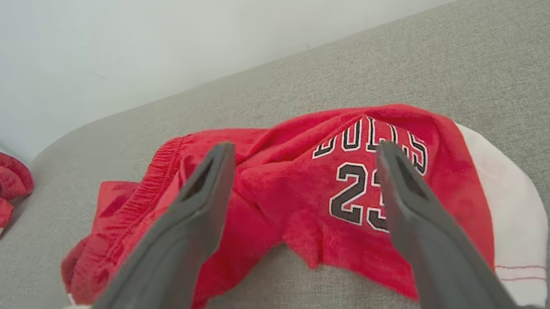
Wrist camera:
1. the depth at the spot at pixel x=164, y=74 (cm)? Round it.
69
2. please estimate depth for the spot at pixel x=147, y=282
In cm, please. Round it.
7
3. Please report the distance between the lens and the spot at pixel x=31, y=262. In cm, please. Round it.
37
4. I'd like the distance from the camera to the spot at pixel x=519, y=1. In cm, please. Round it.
28
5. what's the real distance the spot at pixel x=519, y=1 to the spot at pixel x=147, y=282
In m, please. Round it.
0.35
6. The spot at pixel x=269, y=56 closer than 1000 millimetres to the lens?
Yes.
